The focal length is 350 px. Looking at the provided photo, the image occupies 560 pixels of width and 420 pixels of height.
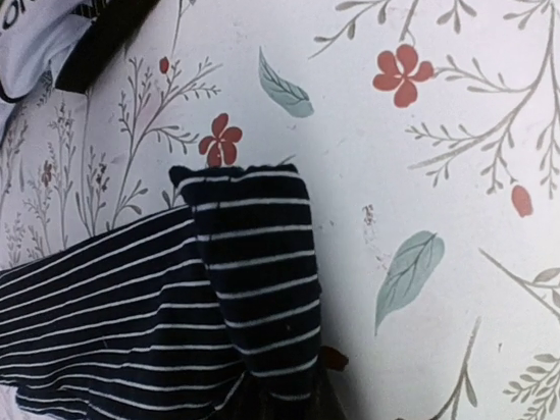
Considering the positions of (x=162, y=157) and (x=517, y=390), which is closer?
(x=517, y=390)

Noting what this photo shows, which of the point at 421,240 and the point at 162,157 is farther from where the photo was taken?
the point at 162,157

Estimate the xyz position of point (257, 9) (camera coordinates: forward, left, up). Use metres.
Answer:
(0.113, 0.009, 0.073)

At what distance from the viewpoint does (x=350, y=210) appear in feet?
0.316

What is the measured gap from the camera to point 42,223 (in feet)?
0.547

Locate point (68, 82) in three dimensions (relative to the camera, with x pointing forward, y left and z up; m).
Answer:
(0.144, 0.106, 0.063)

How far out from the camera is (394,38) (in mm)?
92

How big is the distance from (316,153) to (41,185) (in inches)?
6.45

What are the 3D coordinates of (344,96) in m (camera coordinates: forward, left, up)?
(0.098, -0.019, 0.034)

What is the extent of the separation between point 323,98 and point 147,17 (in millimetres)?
101

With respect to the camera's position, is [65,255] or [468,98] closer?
[468,98]

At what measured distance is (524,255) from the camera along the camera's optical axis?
0.248 ft

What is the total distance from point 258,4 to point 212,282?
9.9 cm

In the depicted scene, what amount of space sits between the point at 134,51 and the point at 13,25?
92 mm

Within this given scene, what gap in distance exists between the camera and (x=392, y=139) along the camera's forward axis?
92 millimetres

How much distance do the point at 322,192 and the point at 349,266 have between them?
0.023 metres

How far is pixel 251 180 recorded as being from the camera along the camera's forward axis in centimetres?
7.7

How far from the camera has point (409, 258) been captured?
8.9cm

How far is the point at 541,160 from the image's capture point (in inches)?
2.92

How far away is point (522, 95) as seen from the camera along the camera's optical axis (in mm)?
76

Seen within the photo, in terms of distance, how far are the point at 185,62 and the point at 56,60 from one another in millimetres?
84
